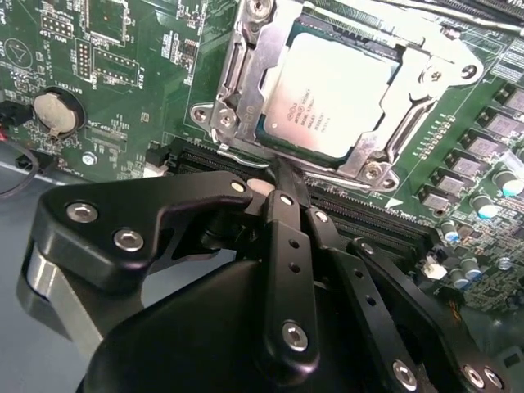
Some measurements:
Does moving the socket leftward, as the camera sees it, eat into the gap between it and the cpu? Return JSON. -> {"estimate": "no"}
Along the camera's left-right direction, which way would the cpu have to move to get closer to the round coin battery at (56, 113): left or right? Return JSON. -> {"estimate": "left"}
If you edit the photo so the socket and the round coin battery at (56, 113) trade places, would the socket then be on the left or right of the round coin battery at (56, 113)? Return JSON. -> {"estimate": "left"}
